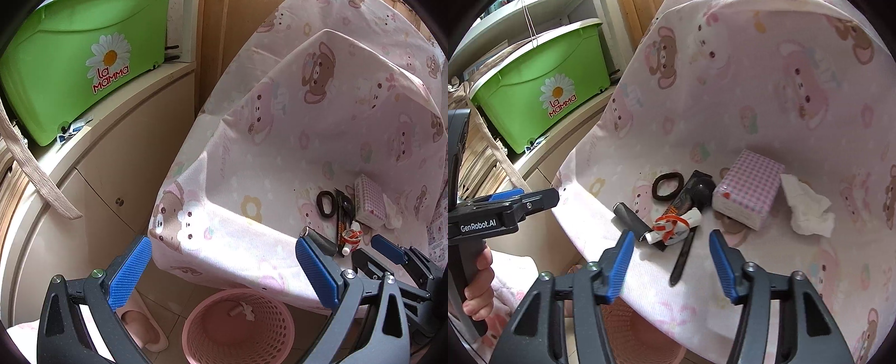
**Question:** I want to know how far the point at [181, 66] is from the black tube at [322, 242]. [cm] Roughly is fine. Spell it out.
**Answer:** Fifty centimetres

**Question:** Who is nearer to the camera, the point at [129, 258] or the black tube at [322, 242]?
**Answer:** The point at [129, 258]

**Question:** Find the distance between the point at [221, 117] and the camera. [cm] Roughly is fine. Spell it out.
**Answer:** Twenty-seven centimetres

